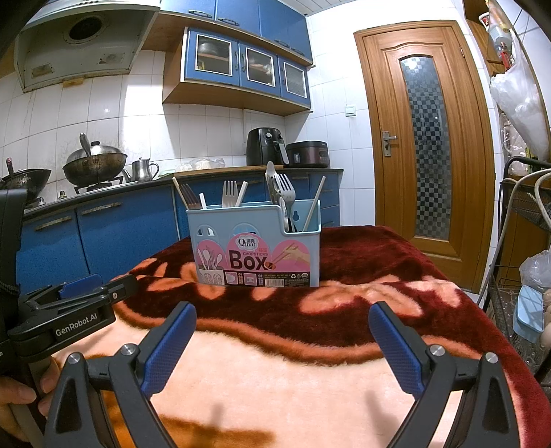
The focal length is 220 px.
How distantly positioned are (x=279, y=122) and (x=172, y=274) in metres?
1.738

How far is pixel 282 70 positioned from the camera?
1356mm

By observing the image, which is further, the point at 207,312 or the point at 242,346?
the point at 207,312

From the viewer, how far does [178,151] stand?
122.8cm

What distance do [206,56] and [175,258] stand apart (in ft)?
3.801

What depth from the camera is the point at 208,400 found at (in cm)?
11.4

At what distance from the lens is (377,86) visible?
4.056 ft

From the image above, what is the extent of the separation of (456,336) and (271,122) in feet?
6.132

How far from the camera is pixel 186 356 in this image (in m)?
0.161

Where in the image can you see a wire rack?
(525, 197)

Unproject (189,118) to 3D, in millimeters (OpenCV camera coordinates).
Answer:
(-551, -686, 1244)

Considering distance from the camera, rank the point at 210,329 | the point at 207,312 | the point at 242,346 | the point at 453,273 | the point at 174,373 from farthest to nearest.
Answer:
the point at 453,273 > the point at 207,312 > the point at 210,329 > the point at 242,346 > the point at 174,373

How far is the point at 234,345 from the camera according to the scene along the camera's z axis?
0.177m

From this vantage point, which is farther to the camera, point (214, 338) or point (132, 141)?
point (132, 141)

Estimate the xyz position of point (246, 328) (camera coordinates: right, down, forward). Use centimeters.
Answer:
(-3.0, 10.2, 20.2)

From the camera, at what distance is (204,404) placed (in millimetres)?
111

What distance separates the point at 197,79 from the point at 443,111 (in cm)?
145.8

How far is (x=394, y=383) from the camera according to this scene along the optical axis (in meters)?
0.111
